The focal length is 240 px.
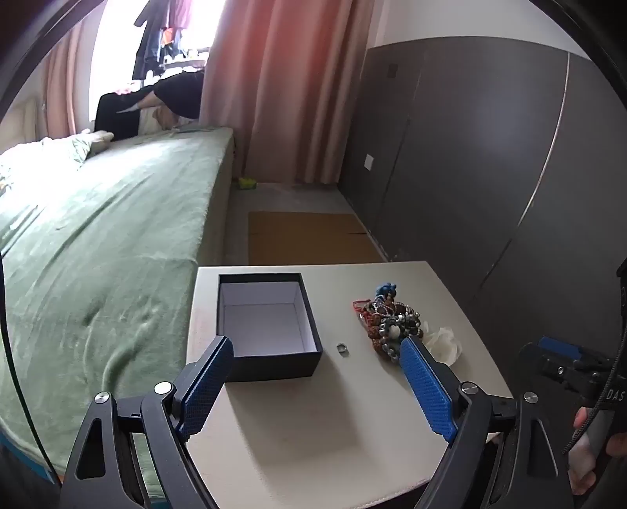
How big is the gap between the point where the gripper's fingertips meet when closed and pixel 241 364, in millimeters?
121

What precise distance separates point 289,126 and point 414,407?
1611mm

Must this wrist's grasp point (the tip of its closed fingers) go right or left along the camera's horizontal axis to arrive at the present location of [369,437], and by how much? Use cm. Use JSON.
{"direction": "right", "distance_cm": 6.0}

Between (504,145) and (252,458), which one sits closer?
(252,458)

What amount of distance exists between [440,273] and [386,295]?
642 mm

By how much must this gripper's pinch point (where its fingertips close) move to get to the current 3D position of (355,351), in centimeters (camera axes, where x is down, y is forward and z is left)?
(7.0, 17.1, -5.3)

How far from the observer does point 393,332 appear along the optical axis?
1.000 feet

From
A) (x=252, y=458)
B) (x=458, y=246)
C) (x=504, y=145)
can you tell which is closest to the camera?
(x=252, y=458)

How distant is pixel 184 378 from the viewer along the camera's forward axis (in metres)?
0.072

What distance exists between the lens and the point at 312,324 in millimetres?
256

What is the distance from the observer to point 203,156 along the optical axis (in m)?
0.818

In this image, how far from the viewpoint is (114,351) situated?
0.216m

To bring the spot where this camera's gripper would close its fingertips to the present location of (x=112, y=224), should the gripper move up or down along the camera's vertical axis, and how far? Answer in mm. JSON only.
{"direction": "up", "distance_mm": 146}

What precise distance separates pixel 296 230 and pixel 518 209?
1.066 metres

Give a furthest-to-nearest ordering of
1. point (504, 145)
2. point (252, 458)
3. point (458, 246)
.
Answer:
point (458, 246) → point (504, 145) → point (252, 458)

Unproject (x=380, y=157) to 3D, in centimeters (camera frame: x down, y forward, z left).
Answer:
(-65.1, 122.6, -36.9)

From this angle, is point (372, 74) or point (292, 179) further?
point (292, 179)

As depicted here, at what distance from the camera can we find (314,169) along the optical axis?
163.7 centimetres

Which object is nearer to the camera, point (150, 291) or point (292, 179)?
point (150, 291)

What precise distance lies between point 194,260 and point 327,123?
148.2cm

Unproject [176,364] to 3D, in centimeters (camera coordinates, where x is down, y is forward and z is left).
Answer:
(11.0, 23.8, 16.4)

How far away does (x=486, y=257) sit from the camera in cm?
64.5

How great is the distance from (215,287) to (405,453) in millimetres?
335

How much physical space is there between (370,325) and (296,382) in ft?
0.407

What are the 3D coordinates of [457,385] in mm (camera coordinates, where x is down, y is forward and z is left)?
(41, 70, -51)

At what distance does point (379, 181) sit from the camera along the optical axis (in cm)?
126.0

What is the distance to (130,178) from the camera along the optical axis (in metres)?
0.599
